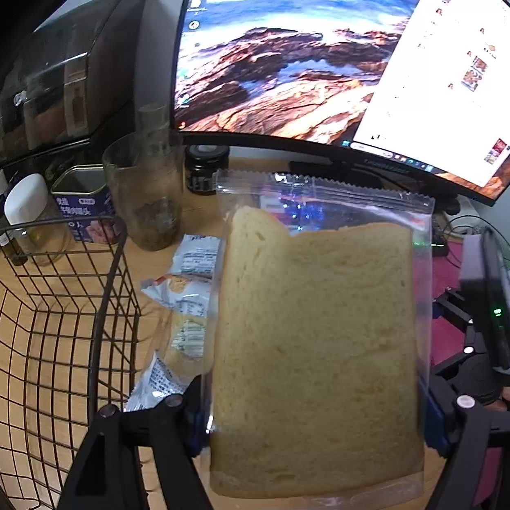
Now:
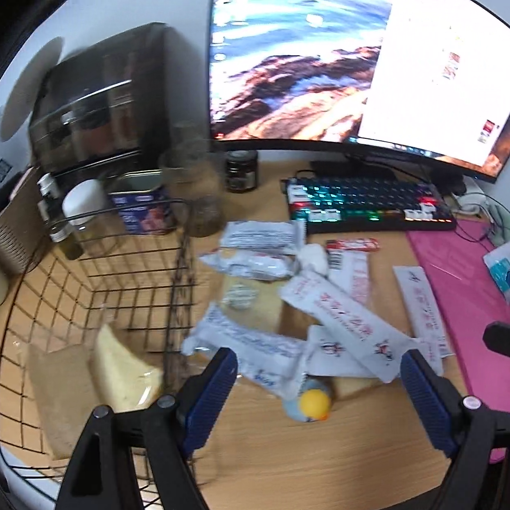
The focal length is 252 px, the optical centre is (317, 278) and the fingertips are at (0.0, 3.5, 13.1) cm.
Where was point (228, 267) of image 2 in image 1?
[177, 304]
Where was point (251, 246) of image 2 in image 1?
[208, 271]
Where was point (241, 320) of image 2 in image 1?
[191, 374]
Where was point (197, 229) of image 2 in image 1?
[147, 241]
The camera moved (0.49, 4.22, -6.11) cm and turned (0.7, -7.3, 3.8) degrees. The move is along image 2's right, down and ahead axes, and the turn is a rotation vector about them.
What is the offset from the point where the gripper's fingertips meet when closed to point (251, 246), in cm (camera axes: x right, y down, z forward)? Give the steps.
In image 1: (208, 271)
Lens distortion: small
Corrected for the turn = (208, 271) rotated by (-0.7, 7.3, -3.8) degrees = (244, 280)
Shift in y = 280 - 246 = 34 px
Pixels from centre = 280 - 278 = 2 px
Depth = (focal length * move down - pixels from centre * move ahead) / shift = (252 * 4.22 - 2 * (-6.11)) / 34 = (1063.44 - (-12.22)) / 34 = 1075.66 / 34 = 31.6 cm
Right of the camera ≈ -8.6 cm
Down from the camera ≈ -4.1 cm
Offset = (right, down, depth) - fingertips = (-8.6, -4.1, 31.6) - (0.0, 3.5, 13.1) = (-8.6, -7.6, 18.5) cm
If I closed now, would that point be between the fingertips? no
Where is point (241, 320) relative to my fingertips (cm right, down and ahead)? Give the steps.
In image 1: (191, 374)
Lens distortion: too large to triangulate
Depth by eye ≈ 25.0 cm
Right of the camera ≈ -7.8 cm
Down from the camera ≈ 4.3 cm
Offset = (right, down, depth) - fingertips = (-7.8, 4.3, 25.0) - (0.0, 3.5, 13.1) = (-7.8, 0.8, 11.9) cm
If I closed now, would that point be between the fingertips? no
